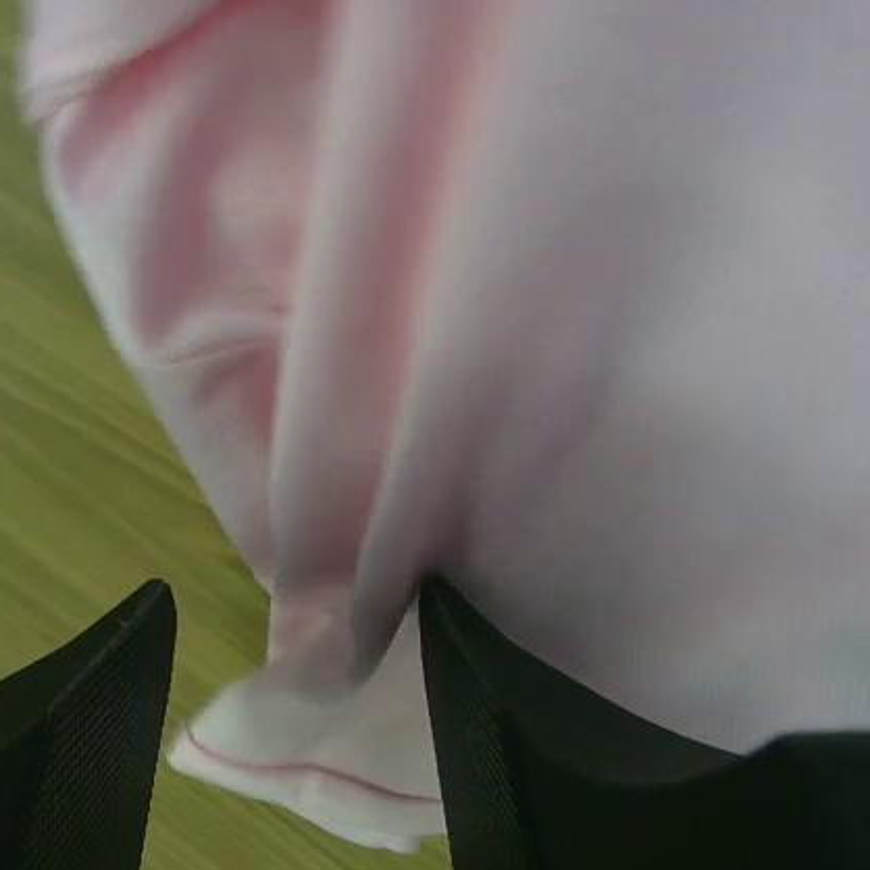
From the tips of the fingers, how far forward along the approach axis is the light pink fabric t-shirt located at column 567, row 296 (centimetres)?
1.3 centimetres
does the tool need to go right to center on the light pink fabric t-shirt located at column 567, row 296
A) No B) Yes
B
